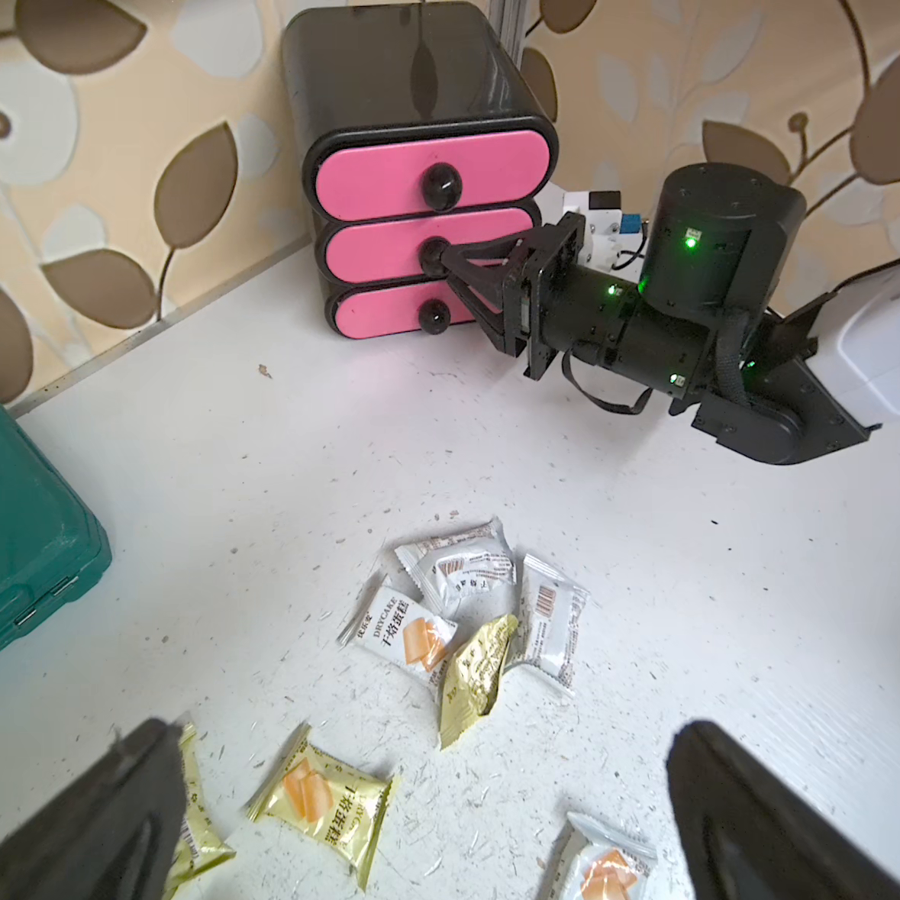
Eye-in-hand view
Input: What is the distance that the fingertips are from the white packet @ x=552, y=599? Report lengths in cm. Return JSON.
Output: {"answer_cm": 28.4}
Input: Does the yellow packet @ x=318, y=793 lie on the left-hand or right-hand side of the gripper? Return JSON.
Output: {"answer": "left"}
Input: For this image, determine the depth of the shiny round black ball knob @ x=440, y=179. Report lengths in cm. Return JSON.
Output: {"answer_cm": 38.1}
Input: What lateral offset do the fingertips have to make up to be aligned with the shiny round black ball knob @ x=440, y=179? Report lengths in cm. Return JSON. Count right as positive.
Output: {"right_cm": 0.8}
Input: gripper cam: up or down to line up with the shiny round black ball knob @ x=440, y=179? Return JSON.
Output: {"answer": "up"}
Input: In the approach direction, what's the distance between the fingertips and the yellow packet @ x=318, y=793? Report lengths in cm. Return JSON.
Output: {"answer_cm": 11.9}
